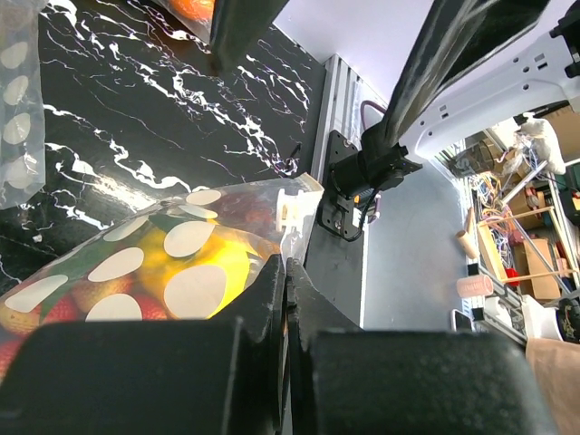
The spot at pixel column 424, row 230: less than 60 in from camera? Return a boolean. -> True
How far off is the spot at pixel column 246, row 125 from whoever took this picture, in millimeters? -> 507 mm.
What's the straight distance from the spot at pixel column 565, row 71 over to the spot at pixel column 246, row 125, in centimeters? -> 37.4 cm.
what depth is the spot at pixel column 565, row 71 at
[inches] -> 13.7 in.
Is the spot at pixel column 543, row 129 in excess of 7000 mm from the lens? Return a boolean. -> False
